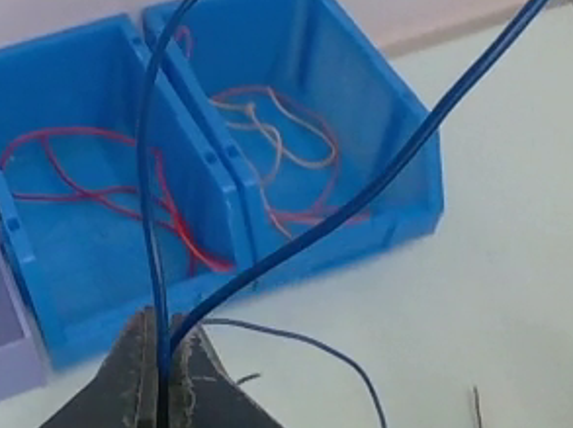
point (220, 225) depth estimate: 21.1in
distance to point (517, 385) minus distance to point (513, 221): -3.8in
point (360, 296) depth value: 23.7in
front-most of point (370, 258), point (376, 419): Point (376, 419)
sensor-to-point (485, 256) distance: 25.1in
